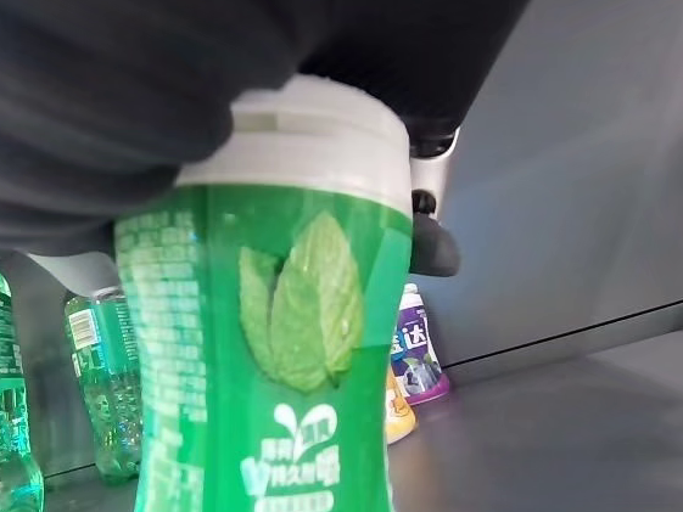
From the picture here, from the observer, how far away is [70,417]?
16.79 inches

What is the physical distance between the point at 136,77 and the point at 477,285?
30.5cm

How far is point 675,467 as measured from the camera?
0.091 m

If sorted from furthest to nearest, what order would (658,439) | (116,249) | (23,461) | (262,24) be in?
(23,461) → (658,439) → (116,249) → (262,24)

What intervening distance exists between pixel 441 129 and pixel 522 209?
0.259 m

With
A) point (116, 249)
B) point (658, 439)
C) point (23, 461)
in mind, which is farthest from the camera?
point (23, 461)

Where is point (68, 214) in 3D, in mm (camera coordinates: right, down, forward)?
(-46, -7, 62)

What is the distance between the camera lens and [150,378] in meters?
0.068

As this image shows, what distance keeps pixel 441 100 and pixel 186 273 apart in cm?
5.6

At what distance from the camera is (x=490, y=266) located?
12.46 inches

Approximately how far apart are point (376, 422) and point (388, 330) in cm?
1.7

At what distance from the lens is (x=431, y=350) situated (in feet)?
0.994

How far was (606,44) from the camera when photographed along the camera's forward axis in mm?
319

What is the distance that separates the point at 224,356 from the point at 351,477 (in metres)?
0.030

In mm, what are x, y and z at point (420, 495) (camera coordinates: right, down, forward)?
(24, 74, 115)

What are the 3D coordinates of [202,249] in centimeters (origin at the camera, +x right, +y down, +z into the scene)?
(-2.2, -0.1, 5.9)

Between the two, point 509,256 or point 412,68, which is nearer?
point 412,68

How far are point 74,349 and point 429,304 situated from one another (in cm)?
32.8

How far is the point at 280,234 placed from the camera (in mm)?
60

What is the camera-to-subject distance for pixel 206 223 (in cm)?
5.9

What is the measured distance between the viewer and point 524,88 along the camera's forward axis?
13.06 inches

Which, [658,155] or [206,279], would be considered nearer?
[206,279]
